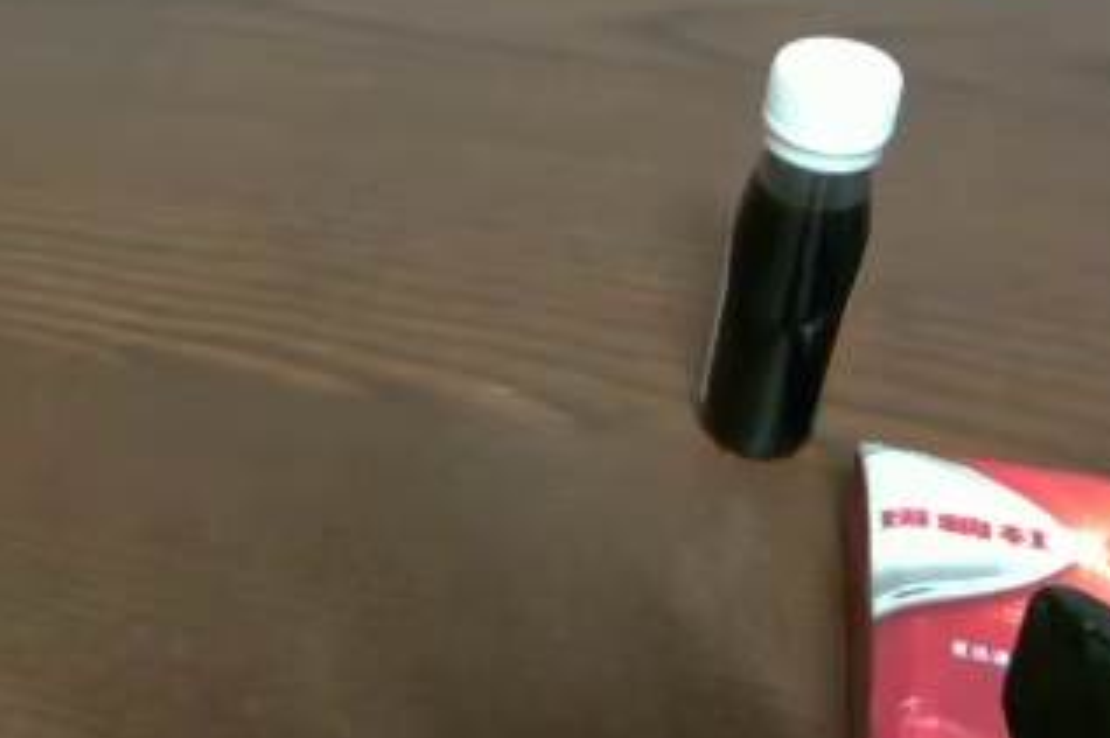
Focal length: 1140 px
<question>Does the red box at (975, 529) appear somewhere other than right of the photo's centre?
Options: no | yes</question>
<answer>no</answer>
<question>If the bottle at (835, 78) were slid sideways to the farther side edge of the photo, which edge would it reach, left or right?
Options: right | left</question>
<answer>left</answer>
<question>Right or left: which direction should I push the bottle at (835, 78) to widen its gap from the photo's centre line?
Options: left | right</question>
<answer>right</answer>
